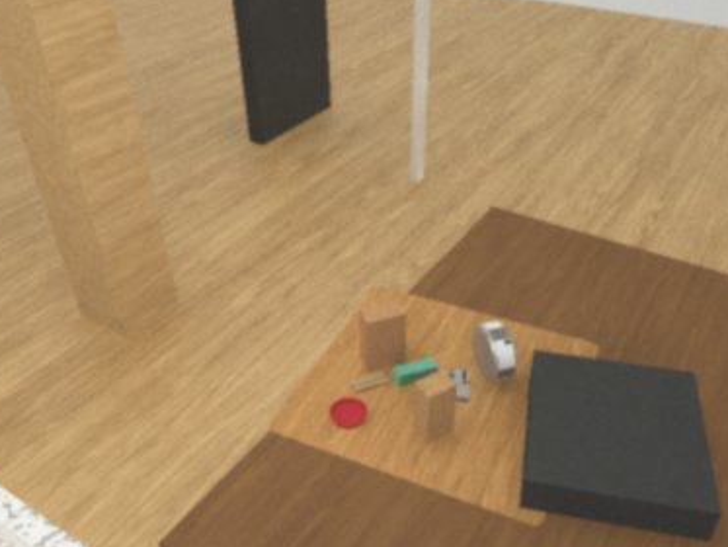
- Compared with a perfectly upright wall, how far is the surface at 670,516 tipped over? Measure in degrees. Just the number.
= 1
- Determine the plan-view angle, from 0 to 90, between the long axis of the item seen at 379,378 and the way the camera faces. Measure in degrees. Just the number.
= 68
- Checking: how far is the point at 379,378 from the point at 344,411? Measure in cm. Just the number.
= 8.0
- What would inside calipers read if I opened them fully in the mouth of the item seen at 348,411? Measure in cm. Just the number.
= 5.1
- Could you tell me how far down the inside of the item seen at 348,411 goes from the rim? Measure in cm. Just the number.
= 0.8
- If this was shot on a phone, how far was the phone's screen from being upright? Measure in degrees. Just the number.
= 35
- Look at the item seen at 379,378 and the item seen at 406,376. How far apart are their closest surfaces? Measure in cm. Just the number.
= 1.2
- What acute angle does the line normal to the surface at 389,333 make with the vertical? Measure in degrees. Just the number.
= 90
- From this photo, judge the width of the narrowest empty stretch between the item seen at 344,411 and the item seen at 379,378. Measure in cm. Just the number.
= 1.7
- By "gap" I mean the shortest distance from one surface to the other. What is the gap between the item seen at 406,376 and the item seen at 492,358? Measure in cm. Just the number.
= 6.3
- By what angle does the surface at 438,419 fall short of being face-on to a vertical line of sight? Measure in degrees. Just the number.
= 90
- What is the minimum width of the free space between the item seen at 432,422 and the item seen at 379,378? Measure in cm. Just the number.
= 9.4
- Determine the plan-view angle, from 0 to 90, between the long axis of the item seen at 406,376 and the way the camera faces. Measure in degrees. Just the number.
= 72
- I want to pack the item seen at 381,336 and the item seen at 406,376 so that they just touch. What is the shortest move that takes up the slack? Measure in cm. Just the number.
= 2.5
